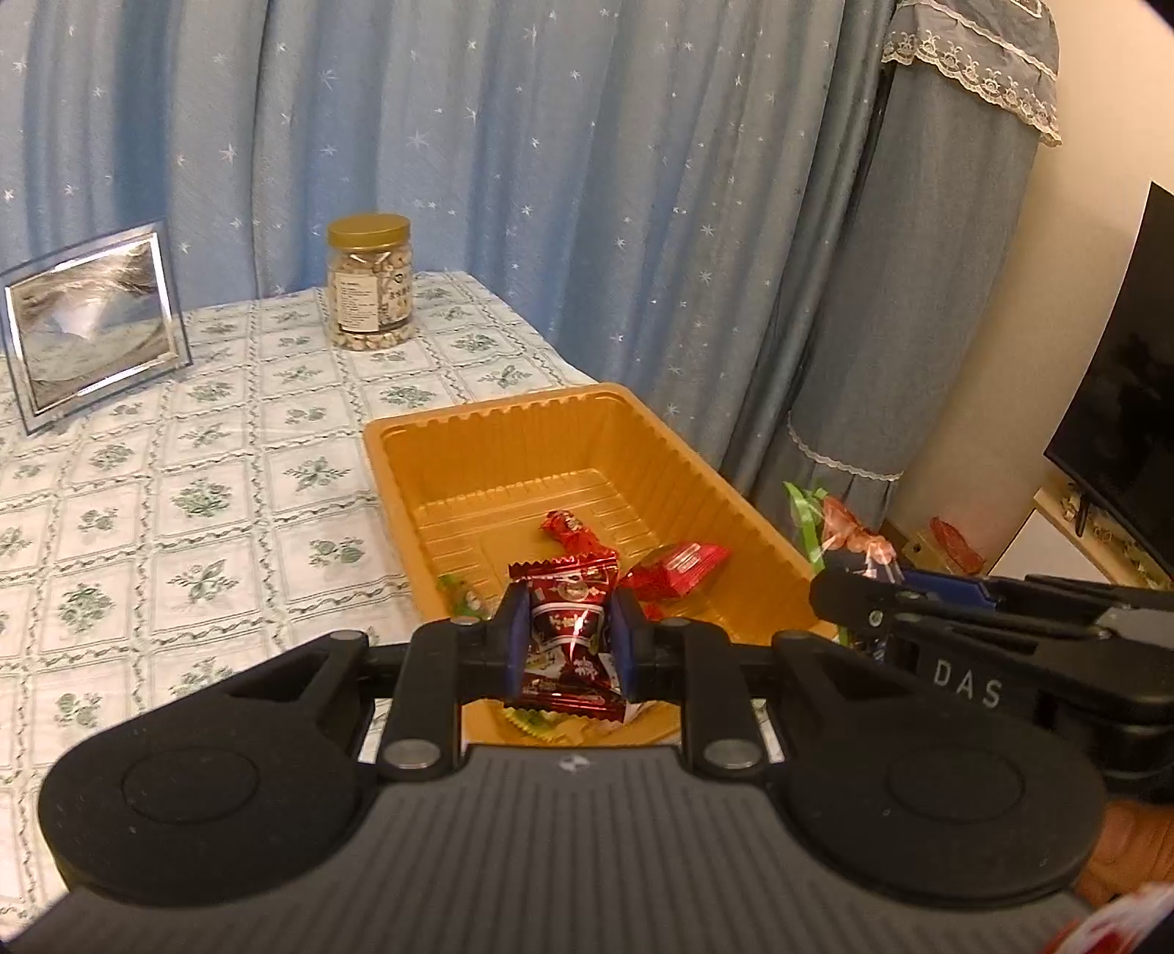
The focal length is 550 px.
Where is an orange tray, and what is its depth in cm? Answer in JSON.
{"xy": [529, 434], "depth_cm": 42.3}
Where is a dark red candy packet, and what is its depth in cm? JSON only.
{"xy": [569, 638], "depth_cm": 14.4}
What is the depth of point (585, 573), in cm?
16.0
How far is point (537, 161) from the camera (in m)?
0.87
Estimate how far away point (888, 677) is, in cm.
7.3
